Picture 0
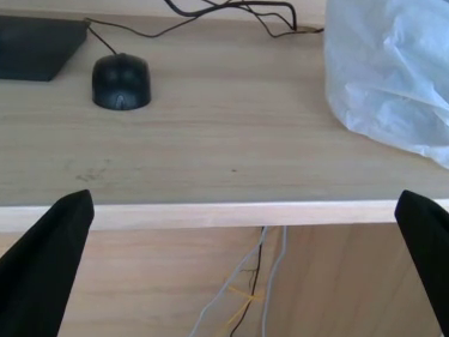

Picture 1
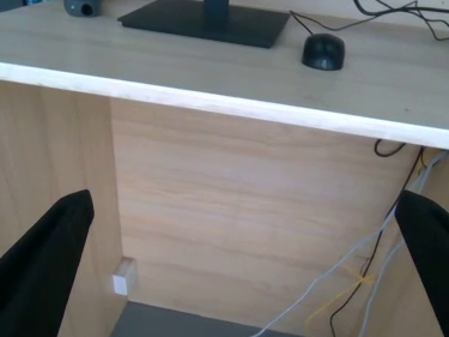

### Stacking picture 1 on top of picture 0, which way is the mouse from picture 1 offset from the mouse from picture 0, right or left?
right

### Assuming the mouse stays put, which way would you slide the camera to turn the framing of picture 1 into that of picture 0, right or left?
right

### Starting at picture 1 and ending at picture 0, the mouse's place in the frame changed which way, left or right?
left

